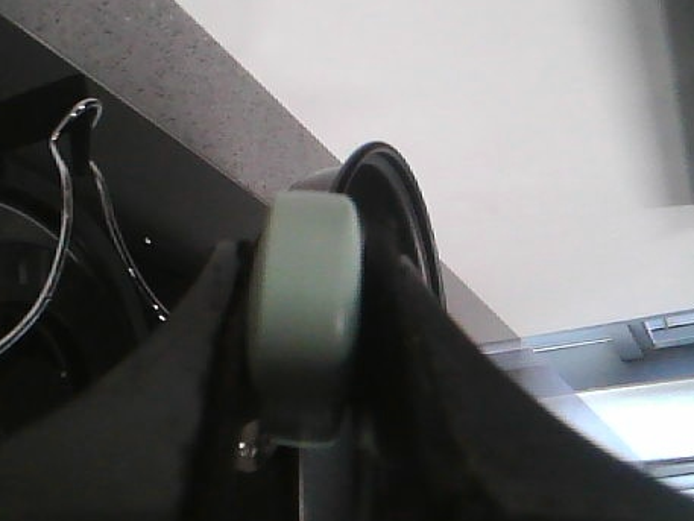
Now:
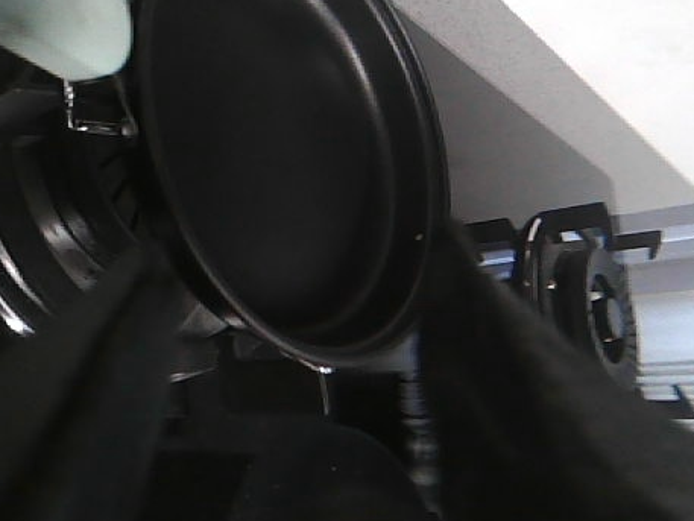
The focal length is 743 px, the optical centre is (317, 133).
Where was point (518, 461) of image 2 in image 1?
on the gripper
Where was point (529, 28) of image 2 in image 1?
hidden
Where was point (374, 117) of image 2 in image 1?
hidden
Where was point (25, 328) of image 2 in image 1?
out of view
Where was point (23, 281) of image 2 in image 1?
out of view
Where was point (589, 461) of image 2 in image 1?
on the gripper
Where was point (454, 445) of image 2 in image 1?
on the gripper
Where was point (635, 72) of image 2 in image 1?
[458, 228]
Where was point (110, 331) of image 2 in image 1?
on the gripper
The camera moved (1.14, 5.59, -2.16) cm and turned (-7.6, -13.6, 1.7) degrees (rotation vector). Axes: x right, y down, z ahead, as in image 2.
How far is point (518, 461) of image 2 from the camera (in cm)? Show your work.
Same point in image 1: it moves with the camera, so can't triangulate
Depth ≈ 8.3 cm
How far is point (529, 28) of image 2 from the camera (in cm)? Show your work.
Same point in image 1: hidden, so can't triangulate
Depth ≈ 71.7 cm
